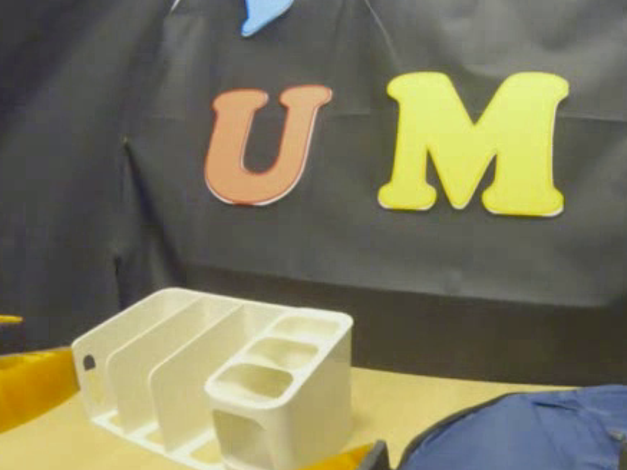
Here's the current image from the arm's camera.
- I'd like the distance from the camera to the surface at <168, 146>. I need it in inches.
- Along the camera's viewing axis, the surface at <168, 146> is 46.8 in out.
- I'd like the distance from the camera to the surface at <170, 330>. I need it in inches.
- Along the camera's viewing axis, the surface at <170, 330> is 27.0 in out.
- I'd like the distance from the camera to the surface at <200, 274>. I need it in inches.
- Along the camera's viewing axis, the surface at <200, 274> is 45.0 in out.
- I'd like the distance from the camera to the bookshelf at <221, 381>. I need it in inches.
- Along the camera's viewing axis, the bookshelf at <221, 381> is 20.3 in out.
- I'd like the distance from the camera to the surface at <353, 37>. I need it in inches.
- Along the camera's viewing axis, the surface at <353, 37> is 38.7 in out.
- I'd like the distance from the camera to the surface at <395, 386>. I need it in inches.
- Along the camera's viewing axis, the surface at <395, 386> is 33.3 in out.
